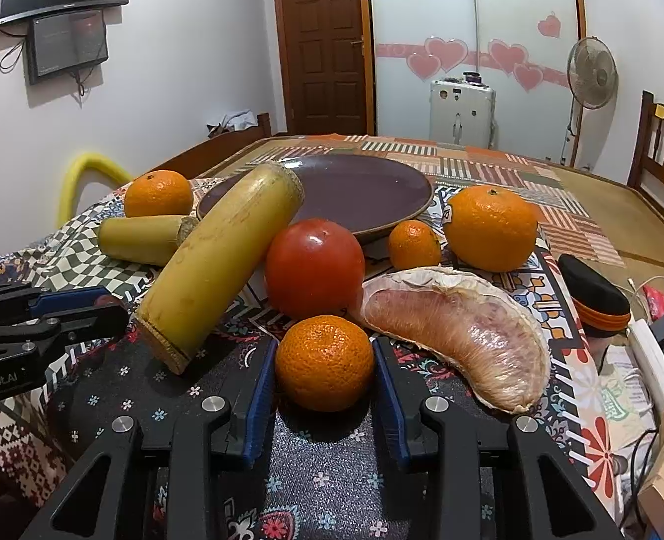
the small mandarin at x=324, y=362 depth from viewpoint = 3.8 in.
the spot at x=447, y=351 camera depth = 5.0 in.
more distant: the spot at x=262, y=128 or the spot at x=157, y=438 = The spot at x=262, y=128.
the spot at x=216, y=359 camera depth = 5.2 in.
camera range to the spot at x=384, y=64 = 67.3 in.
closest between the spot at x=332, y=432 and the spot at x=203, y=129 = The spot at x=332, y=432.
